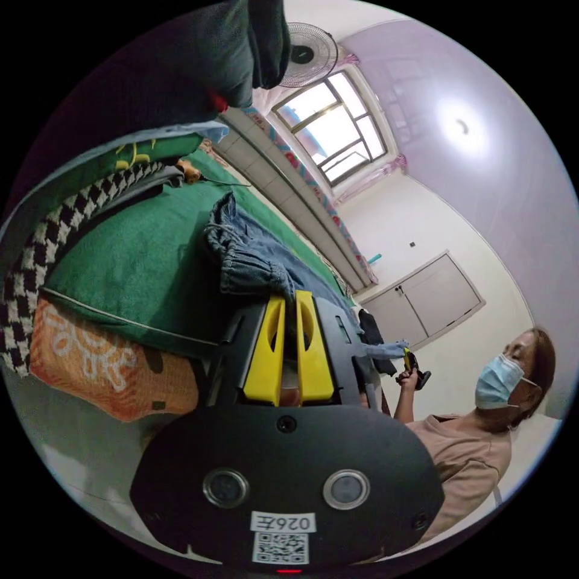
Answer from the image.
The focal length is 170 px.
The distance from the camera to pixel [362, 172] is 129.6in.
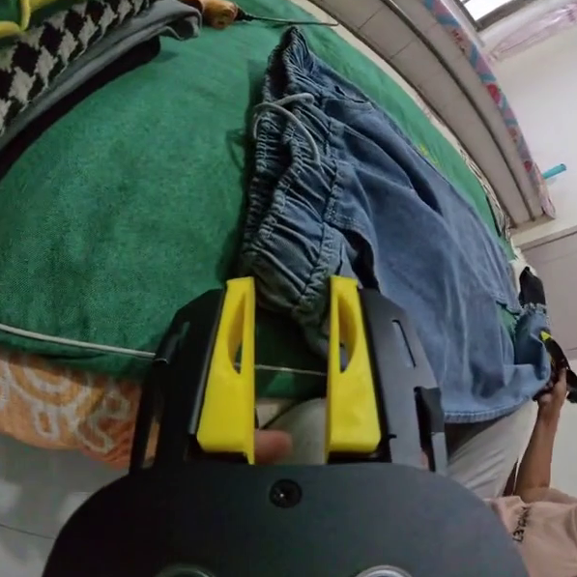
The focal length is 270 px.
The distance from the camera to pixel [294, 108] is 9.6in.
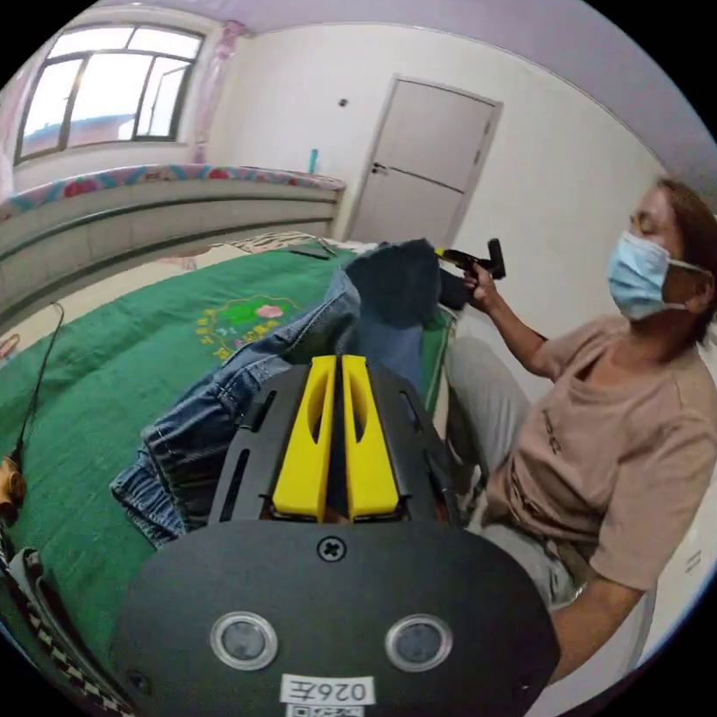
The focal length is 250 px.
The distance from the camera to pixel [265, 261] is 32.6in.
